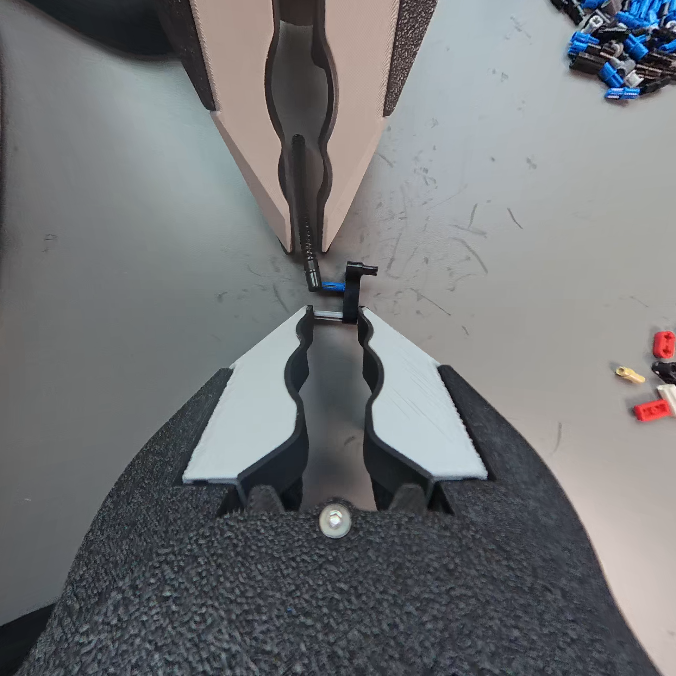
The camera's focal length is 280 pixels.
how much farther is point (x=539, y=355) compared to point (x=507, y=462)
Approx. 92 mm.
What depth does the camera see point (x=417, y=191) at?
Approx. 163 mm.
Camera-to-point (x=65, y=390) range?
Approx. 146 mm.
Camera distance of point (x=603, y=499)?
Approx. 153 mm.
Estimate depth: point (x=421, y=356).
Approx. 100 mm.
Tell me how far into the scene point (x=89, y=44) sits, measured from the camera.
Approx. 161 mm.
Tell me the distance between point (x=507, y=462) and point (x=421, y=356).
Approx. 42 mm.
